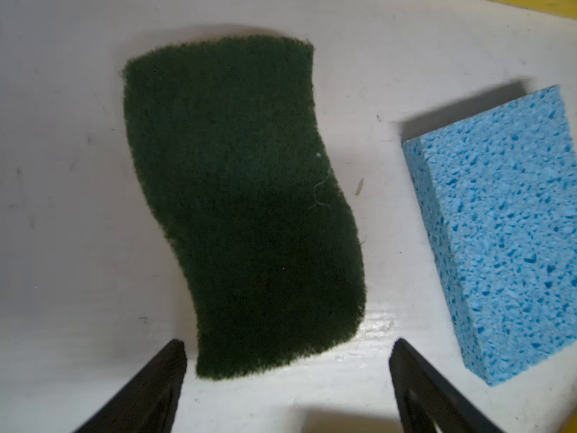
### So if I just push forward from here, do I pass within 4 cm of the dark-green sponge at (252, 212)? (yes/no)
No

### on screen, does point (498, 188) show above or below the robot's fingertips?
Above

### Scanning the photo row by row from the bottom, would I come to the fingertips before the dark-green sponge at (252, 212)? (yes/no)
Yes

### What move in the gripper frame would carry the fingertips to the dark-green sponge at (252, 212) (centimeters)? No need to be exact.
Left by 1 cm, up by 5 cm, forward by 1 cm

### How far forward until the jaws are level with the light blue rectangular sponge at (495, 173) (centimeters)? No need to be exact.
4 cm

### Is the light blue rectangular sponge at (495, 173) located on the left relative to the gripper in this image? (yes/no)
No

